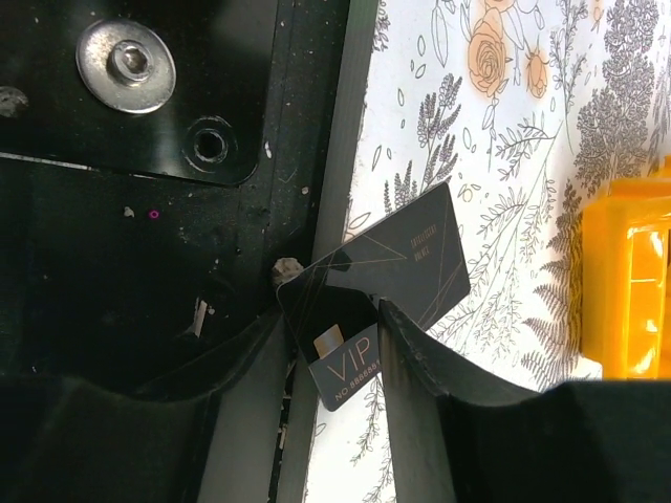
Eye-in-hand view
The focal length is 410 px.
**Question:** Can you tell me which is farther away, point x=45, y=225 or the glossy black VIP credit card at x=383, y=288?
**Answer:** the glossy black VIP credit card at x=383, y=288

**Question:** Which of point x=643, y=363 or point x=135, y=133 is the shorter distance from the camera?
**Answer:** point x=135, y=133

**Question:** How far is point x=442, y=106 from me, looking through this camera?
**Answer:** 16.0 cm

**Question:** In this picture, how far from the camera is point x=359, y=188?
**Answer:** 14.0 cm

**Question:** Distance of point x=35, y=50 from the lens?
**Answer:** 8.1 cm

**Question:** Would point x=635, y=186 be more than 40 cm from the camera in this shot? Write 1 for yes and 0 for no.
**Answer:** 0

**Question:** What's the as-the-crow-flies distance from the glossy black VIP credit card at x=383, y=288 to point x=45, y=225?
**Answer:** 10.4 cm

